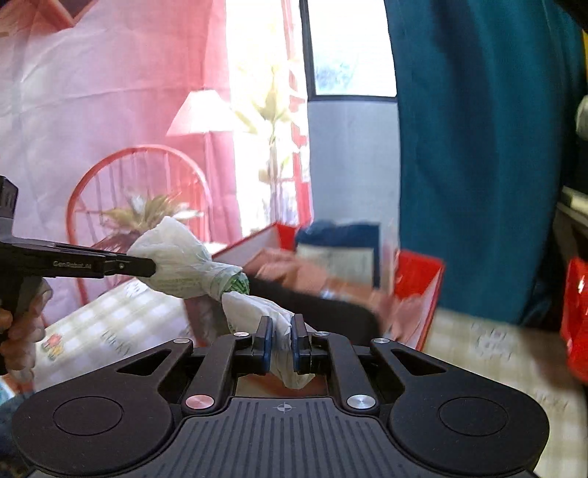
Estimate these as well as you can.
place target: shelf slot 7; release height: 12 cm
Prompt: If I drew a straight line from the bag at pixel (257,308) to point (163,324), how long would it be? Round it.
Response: About 15 inches

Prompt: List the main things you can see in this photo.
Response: A red open box with items in it, a white plastic bag, a patterned tablecloth, a lamp, a red chair, curtains, a window and a hand holding a black device.

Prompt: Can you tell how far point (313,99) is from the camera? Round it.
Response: About 70 inches

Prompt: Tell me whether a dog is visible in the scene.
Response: No, there is no dog.

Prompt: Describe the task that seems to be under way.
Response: A gripper seems to be moving a white plastic bag into or out of an open box.

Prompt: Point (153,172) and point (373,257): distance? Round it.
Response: About 21 inches

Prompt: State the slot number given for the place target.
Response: Slot 7

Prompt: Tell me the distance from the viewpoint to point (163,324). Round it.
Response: About 18 inches

